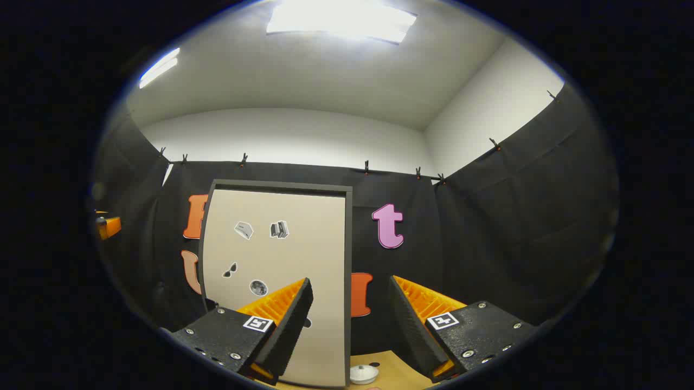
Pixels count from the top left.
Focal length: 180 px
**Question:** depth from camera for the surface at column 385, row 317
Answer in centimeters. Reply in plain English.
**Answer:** The surface at column 385, row 317 appears at a camera distance of 79 centimeters.

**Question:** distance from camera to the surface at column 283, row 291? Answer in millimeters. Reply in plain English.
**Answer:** Looking through the camera, the surface at column 283, row 291 is about 107 millimeters away.

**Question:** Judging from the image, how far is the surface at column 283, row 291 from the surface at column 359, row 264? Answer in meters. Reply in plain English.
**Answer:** A straight line from the surface at column 283, row 291 to the surface at column 359, row 264 would be 0.84 meters long.

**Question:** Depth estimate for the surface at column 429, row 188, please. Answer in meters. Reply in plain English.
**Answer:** The depth of the surface at column 429, row 188 is 1.07 meters.

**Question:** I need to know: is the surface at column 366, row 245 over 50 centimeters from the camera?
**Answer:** yes

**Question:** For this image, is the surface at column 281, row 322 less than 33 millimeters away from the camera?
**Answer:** no

